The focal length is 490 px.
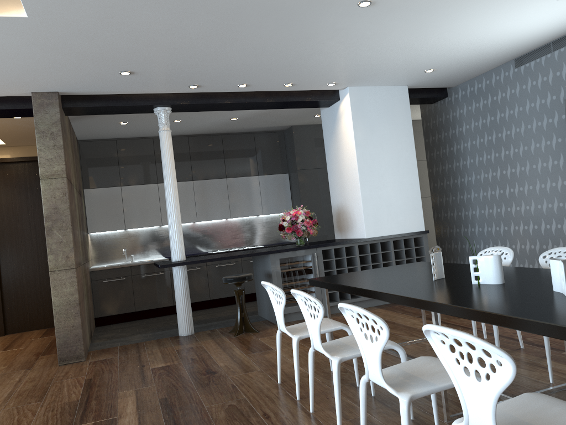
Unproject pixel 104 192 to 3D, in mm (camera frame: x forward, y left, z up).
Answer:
(8092, 2943, 324)

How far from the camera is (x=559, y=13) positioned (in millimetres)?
4825

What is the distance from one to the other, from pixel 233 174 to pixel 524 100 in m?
4.78

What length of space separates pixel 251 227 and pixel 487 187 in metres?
4.23

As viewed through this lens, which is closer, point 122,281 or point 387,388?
point 387,388

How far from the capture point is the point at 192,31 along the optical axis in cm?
426

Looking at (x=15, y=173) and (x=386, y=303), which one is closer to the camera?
(x=386, y=303)

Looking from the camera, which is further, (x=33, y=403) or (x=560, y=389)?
(x=33, y=403)

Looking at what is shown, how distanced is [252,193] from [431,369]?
6695 mm

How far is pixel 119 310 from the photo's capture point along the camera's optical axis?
25.1 feet

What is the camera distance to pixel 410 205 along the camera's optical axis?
6.82 meters

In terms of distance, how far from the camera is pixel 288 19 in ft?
13.9

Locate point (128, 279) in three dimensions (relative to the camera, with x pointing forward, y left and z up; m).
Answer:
(7.73, 2.44, -1.06)

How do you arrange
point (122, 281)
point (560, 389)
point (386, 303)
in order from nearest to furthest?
point (560, 389)
point (386, 303)
point (122, 281)

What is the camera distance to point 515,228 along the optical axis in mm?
6460

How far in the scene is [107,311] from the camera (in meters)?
7.60

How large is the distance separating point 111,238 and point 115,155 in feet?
4.71

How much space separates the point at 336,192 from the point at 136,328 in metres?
3.52

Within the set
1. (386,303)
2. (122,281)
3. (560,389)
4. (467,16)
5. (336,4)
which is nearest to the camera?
(560,389)

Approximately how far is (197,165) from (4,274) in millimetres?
3551

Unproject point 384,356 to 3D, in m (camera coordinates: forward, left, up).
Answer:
(4.27, -0.88, -1.25)

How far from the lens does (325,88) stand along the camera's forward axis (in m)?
6.60

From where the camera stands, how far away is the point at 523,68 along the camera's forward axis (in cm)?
609
